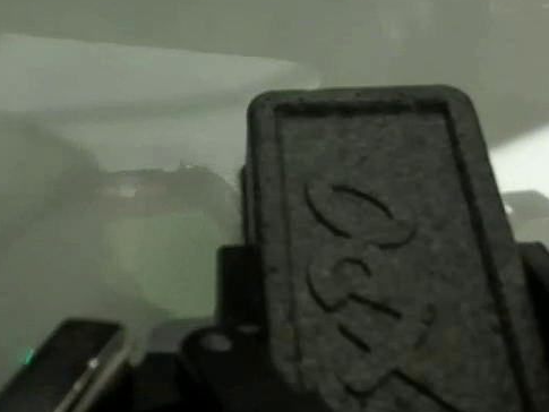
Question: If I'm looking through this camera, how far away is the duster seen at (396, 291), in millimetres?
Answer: 145

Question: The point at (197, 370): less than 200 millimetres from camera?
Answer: Yes.

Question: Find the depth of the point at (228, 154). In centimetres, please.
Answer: 24.8

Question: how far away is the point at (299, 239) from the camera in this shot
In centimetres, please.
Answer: 15.2

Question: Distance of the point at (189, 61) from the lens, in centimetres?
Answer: 27.2

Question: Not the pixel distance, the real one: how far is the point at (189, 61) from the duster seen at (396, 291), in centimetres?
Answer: 15.0

